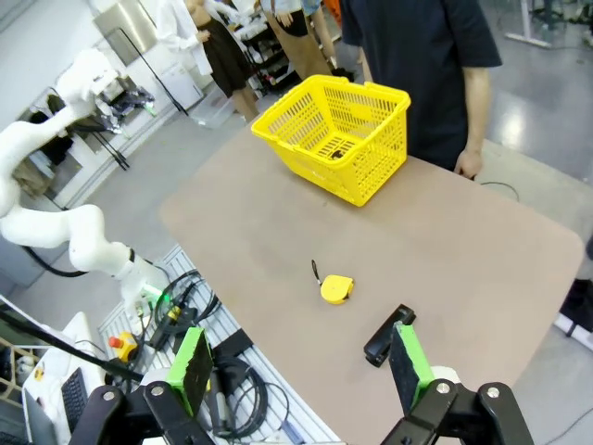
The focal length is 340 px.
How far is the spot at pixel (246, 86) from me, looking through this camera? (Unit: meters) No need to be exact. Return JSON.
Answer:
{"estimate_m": 2.41}
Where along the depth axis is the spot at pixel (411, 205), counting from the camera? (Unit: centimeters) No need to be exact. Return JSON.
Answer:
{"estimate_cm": 73}
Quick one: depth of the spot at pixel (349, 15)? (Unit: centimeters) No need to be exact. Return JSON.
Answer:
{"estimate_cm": 84}
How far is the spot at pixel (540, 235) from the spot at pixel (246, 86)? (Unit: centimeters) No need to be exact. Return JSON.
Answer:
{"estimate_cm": 234}
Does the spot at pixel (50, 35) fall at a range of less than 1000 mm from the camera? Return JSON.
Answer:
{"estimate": false}
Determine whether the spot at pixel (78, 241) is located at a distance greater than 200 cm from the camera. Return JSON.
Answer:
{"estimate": false}
